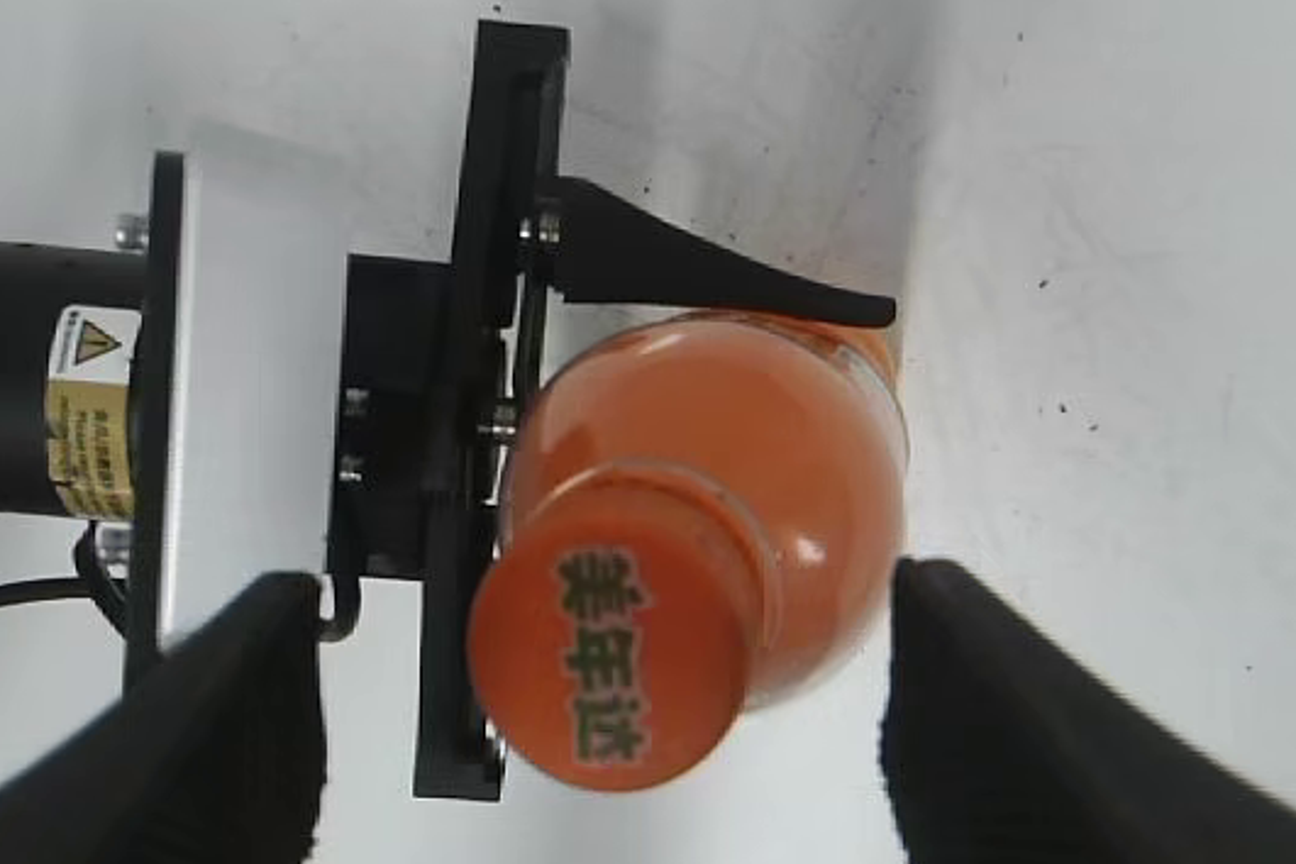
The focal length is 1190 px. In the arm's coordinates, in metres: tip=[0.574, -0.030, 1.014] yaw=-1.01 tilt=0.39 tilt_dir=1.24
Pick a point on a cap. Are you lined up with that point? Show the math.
Cap: pixel (613, 660)
Going straight down, the gripper lands at: (606, 658)
Error right in the picture ≈ 0.001 m
Error up in the picture ≈ 0.000 m
Picture right, in the arm's axes = (cos(yaw), sin(yaw)) = (cos(-1.01), sin(-1.01)) = (0.532, -0.847)
Picture up, in the arm's axes = (-sin(yaw), cos(yaw)) = (0.847, 0.532)
Move = error right * picture right + error up * picture up = 0.001 * (0.532, -0.847) + 0.000 * (0.847, 0.532) = (0.001, -0.001) m
Goal = tip + move = (0.574, -0.030) + (0.001, -0.001) = (0.575, -0.031) m
Distance to move = sqrt(0.001^2 + (-0.001)^2) = 0.001 m
Lined up (within 0.02 m)? 0.001 < 0.02, so yes
